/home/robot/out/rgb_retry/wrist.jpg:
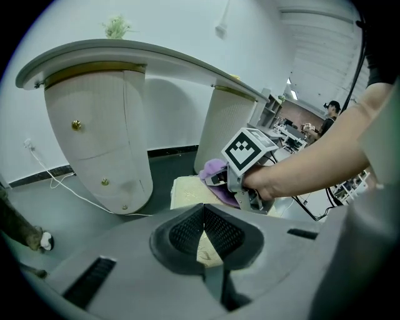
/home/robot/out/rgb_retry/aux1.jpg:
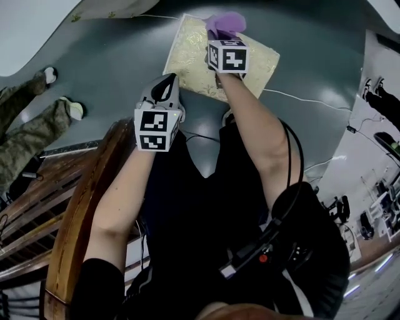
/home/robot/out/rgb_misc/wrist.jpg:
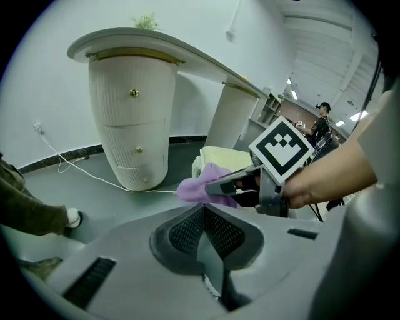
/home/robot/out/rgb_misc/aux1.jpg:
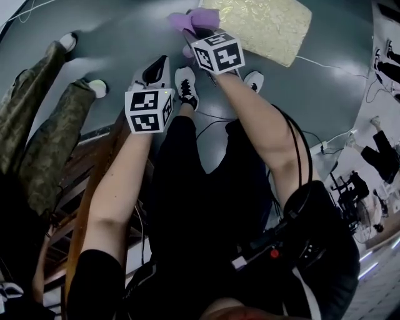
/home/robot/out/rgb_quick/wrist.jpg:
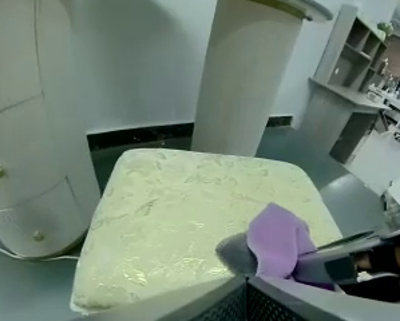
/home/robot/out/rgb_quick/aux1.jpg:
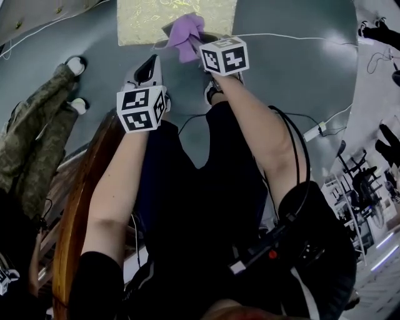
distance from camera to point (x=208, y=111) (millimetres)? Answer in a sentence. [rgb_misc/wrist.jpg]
The camera is 1040 mm from point (x=208, y=111).
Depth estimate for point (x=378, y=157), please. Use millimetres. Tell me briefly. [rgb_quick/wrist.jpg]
Depth: 2113 mm.
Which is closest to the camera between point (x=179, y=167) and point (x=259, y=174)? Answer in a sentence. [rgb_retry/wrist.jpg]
Point (x=259, y=174) is closer.
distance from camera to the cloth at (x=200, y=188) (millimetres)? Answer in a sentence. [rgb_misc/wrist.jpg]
The camera is 202 mm from the cloth at (x=200, y=188).
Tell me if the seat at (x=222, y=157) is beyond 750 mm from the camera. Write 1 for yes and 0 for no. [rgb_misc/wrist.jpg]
0
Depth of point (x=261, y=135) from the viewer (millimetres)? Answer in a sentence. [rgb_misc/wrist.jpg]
It's roughly 112 mm from the lens.
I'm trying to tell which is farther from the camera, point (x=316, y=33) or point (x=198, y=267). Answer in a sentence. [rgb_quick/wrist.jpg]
That would be point (x=316, y=33).
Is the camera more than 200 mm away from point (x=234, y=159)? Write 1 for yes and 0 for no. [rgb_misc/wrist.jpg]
1
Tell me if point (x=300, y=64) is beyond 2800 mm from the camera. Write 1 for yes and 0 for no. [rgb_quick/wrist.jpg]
0
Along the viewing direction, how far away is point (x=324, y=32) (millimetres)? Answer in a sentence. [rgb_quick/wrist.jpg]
Its depth is about 1146 mm.
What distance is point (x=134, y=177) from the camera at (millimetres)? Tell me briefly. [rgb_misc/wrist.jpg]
440 mm from the camera.
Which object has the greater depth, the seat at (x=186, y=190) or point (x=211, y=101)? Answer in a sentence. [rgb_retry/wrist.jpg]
That's point (x=211, y=101).
